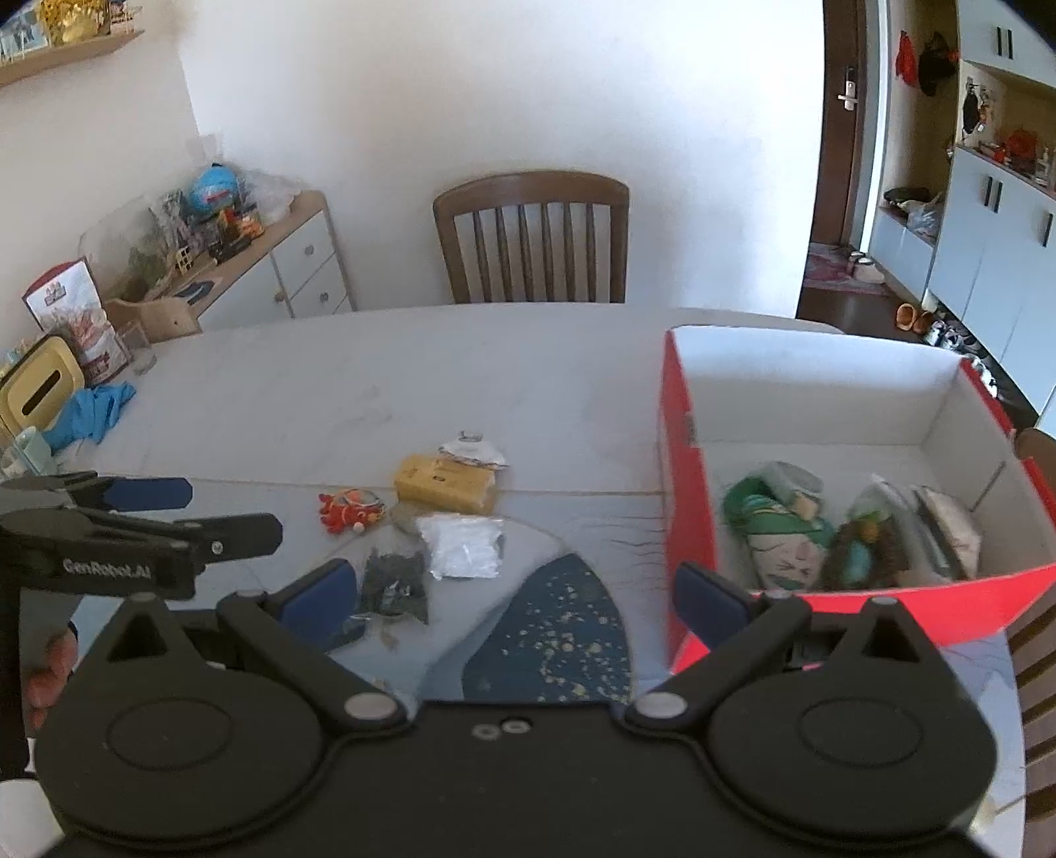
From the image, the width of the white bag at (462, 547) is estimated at 0.05 meters.
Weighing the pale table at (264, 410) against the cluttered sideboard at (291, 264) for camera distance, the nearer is the pale table.
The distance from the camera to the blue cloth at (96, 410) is 0.51 meters.
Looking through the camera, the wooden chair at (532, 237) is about 1.11 meters away.
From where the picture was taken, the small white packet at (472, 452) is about 0.36 meters away.
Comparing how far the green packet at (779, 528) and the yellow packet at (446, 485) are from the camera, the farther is the yellow packet.
